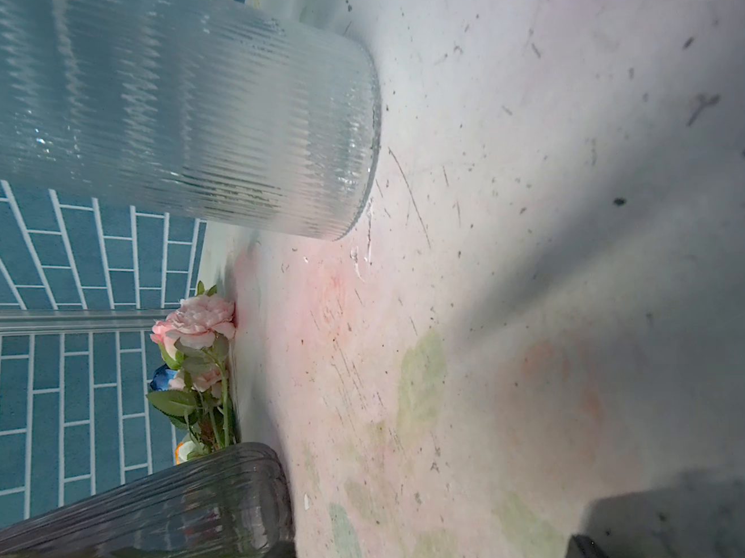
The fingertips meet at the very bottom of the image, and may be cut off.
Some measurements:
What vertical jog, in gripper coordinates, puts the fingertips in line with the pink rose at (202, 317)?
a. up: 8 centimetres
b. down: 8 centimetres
b
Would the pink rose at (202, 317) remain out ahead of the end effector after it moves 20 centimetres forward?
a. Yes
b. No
a
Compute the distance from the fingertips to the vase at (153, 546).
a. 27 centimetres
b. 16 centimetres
a
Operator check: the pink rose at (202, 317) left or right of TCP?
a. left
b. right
a
